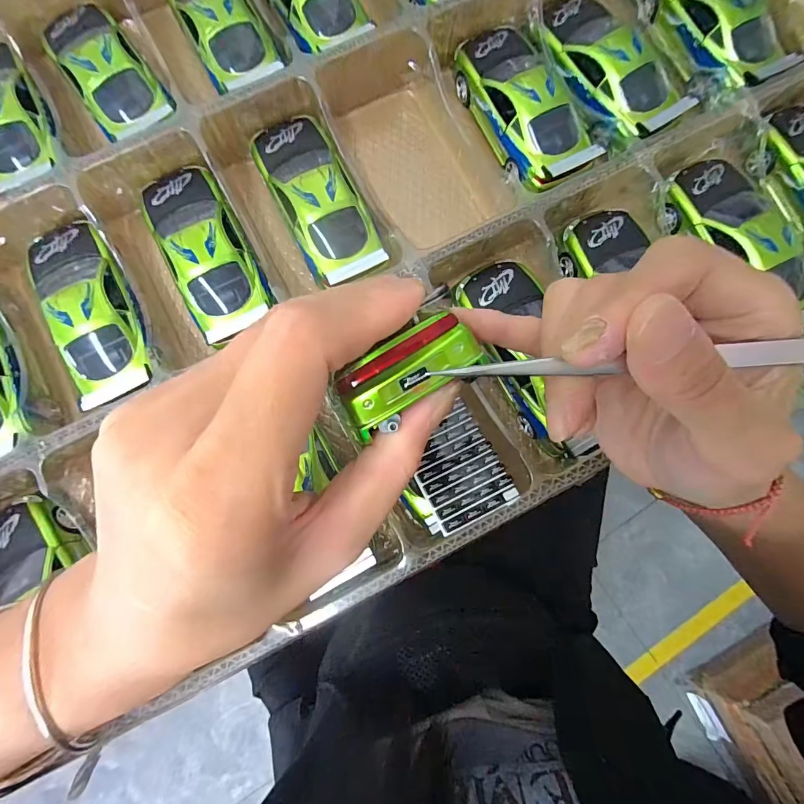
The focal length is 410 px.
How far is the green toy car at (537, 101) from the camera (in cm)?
28.0
